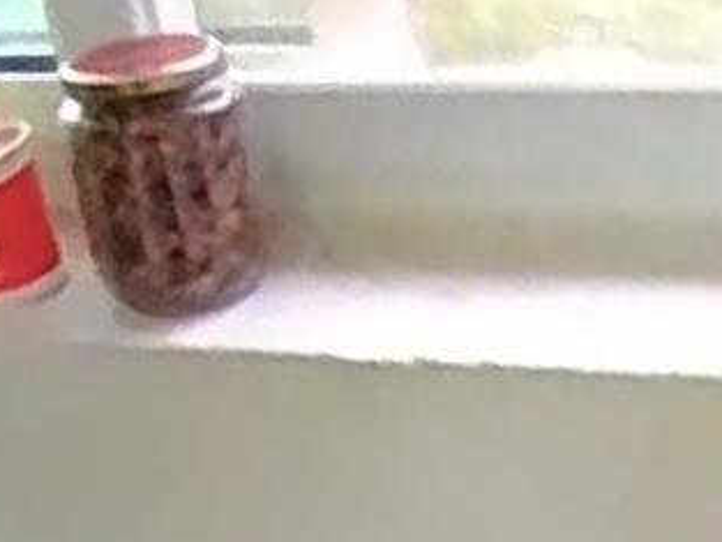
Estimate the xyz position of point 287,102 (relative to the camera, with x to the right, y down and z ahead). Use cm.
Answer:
(-3.7, -8.7, 84.1)

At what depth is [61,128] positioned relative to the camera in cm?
82.2

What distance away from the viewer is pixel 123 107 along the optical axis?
794mm

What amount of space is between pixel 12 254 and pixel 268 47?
177mm

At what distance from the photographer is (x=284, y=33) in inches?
35.29

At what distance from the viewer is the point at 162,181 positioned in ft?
2.647

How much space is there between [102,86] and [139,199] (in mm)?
58

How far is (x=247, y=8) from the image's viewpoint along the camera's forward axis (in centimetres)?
90.9

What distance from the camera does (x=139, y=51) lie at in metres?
0.837

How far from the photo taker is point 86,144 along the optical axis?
31.91 inches

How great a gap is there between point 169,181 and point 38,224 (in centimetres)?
10.5

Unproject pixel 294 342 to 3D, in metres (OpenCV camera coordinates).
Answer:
(-0.032, 0.035, 0.790)

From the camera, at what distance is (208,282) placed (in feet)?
2.704

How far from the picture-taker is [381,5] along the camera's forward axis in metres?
0.896

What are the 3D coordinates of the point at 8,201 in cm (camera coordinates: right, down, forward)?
(-18.2, -3.5, 86.2)
